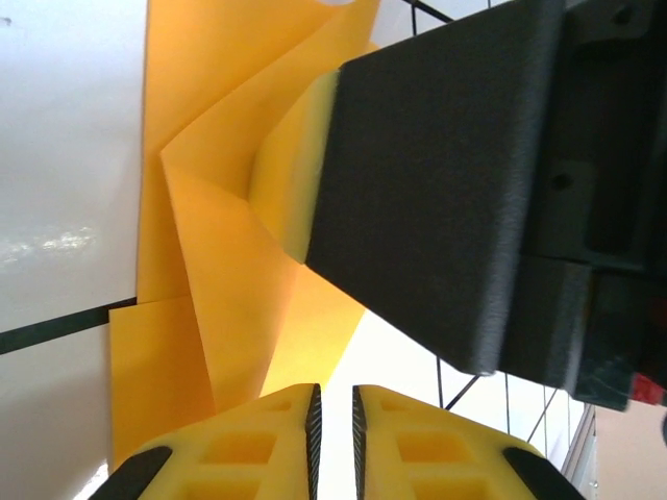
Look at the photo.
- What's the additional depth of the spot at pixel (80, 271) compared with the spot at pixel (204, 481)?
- 2.6 centimeters
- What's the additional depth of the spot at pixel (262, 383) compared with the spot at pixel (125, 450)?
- 2.8 centimeters
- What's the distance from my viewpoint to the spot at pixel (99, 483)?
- 8.7 centimeters
